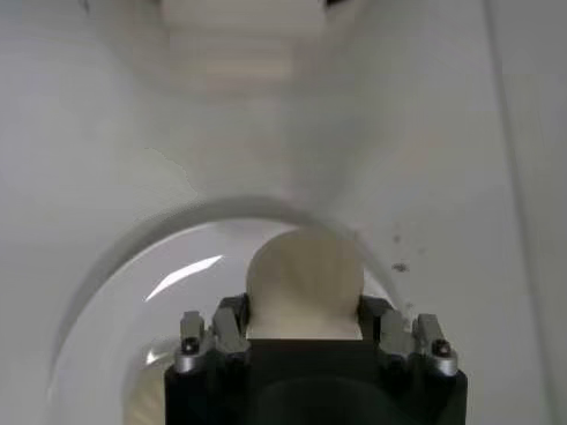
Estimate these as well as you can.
Tell me the distance between the camera and the spot at pixel <270, 60>. Give it in millimetres.
Roughly 391 mm.
Less than 700 mm from the camera: is that where the spot at pixel <330, 179> is?
Yes.
i need the depth for the spot at pixel <551, 363>
Give it in millimetres.
Roughly 432 mm.
From the viewpoint of this shot, is the spot at pixel <457, 139> under 600 mm away?
Yes.
Depth-wise, the spot at pixel <187, 308> or the spot at pixel <494, 235>: which comes first?
The spot at pixel <187, 308>.
What's the distance to the spot at pixel <104, 128> from the camera position? Give it in millimetres.
Roughly 363 mm.
Work out how far the spot at pixel <330, 179> is from the spot at pixel <104, 128>. Give it in millimetres.
Roughly 228 mm.
